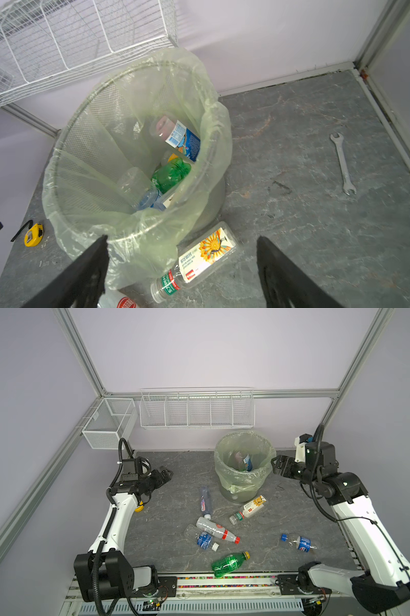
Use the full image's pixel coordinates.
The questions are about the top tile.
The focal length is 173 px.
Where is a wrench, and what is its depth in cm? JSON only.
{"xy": [342, 163], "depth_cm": 38.3}
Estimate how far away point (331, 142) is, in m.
0.410
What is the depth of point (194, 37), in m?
0.448
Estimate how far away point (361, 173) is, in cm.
36.6
